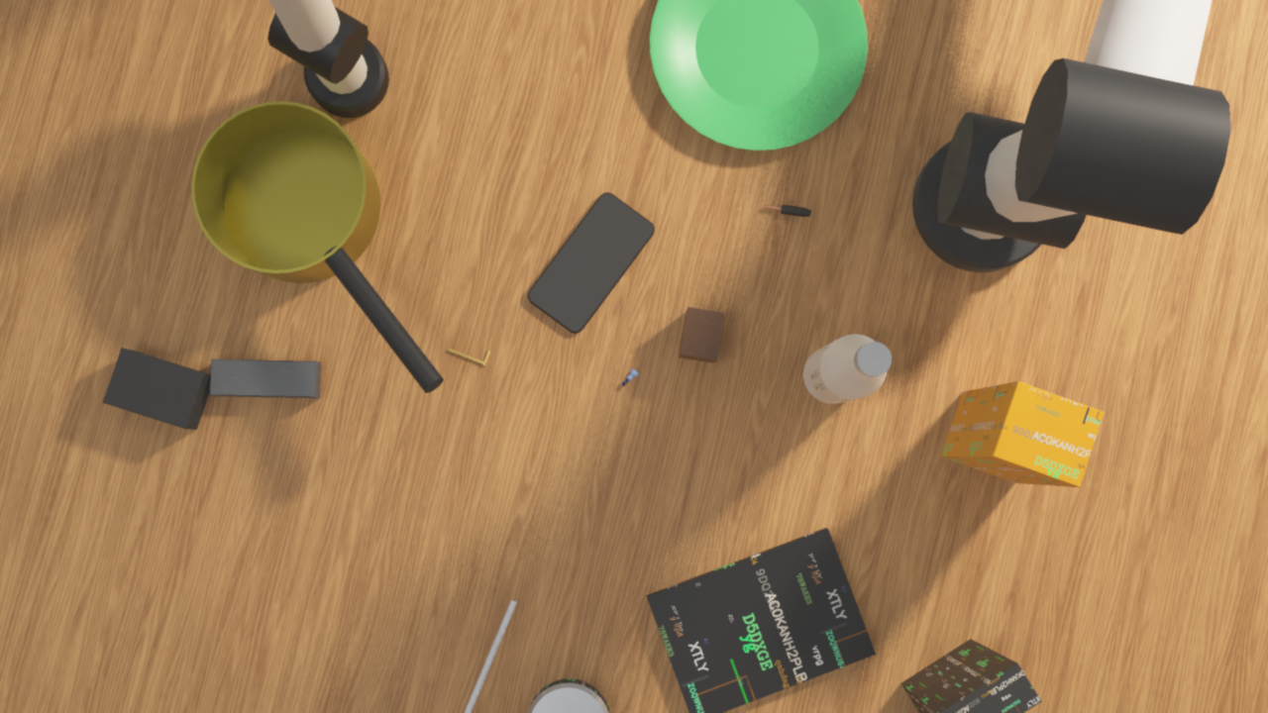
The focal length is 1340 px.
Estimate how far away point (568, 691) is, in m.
1.337
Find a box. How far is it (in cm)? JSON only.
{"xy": [1023, 435], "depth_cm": 120.1}
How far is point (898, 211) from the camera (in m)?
1.412
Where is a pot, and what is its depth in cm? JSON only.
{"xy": [297, 208], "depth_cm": 140.1}
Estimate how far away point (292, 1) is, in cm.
112.5
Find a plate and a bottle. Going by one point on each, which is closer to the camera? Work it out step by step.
Plate: pixel (759, 65), depth ≈ 141.8 cm
Bottle: pixel (847, 369), depth ≈ 122.0 cm
Depths: 122.0 < 141.8
Closer to the camera: bottle
